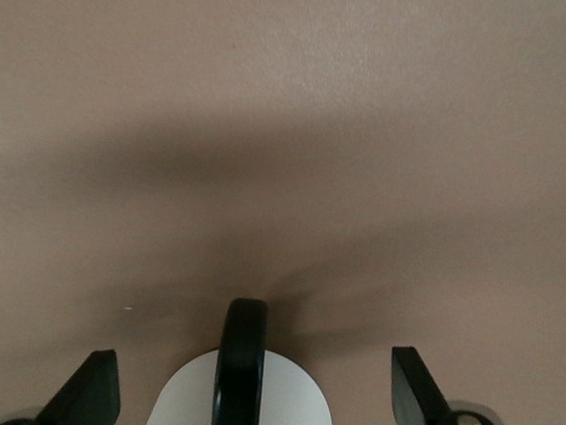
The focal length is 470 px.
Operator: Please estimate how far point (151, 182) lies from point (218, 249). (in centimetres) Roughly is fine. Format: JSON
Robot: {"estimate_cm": 4}
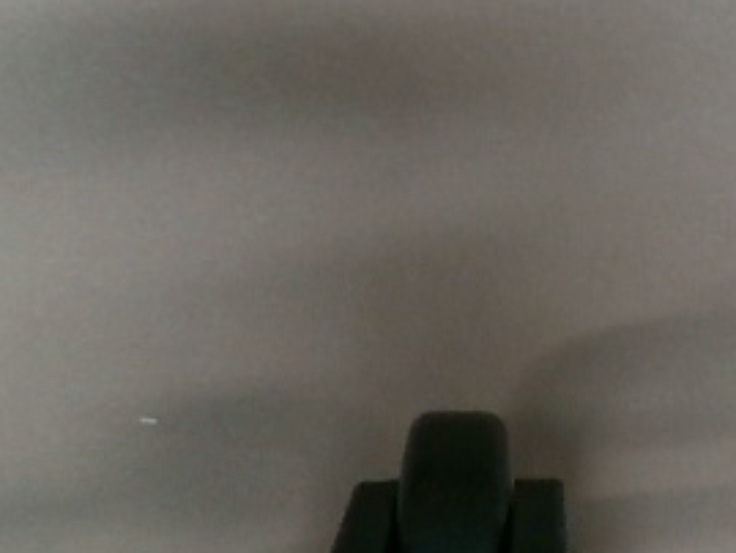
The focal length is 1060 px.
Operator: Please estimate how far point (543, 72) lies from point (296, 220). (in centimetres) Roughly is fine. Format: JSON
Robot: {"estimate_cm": 5}
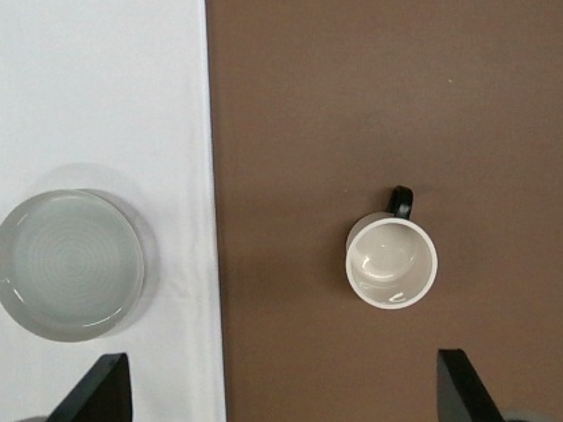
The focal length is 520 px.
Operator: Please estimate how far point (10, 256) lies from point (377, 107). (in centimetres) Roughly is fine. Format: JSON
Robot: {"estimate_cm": 48}
